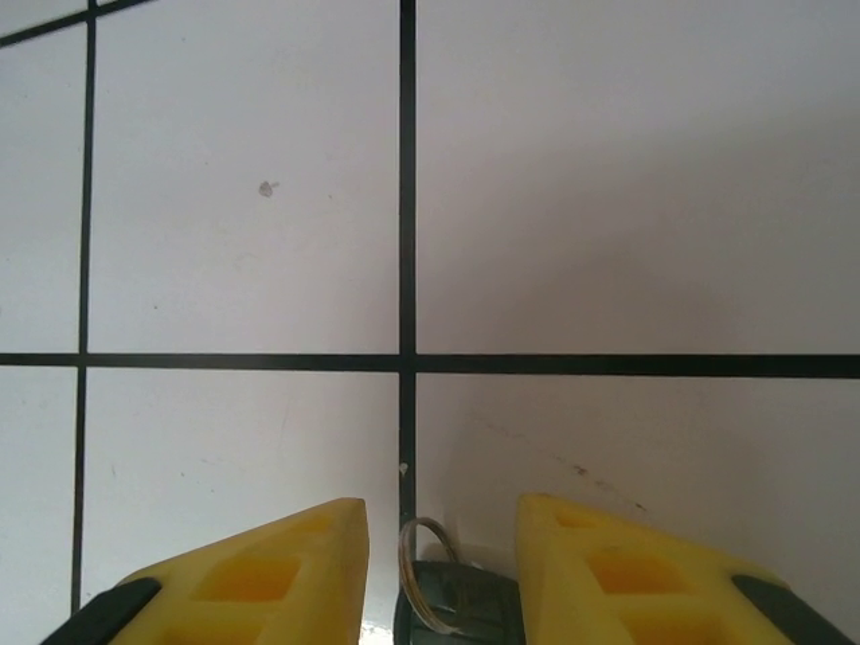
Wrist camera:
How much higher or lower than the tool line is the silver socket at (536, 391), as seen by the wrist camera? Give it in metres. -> No silver socket in view
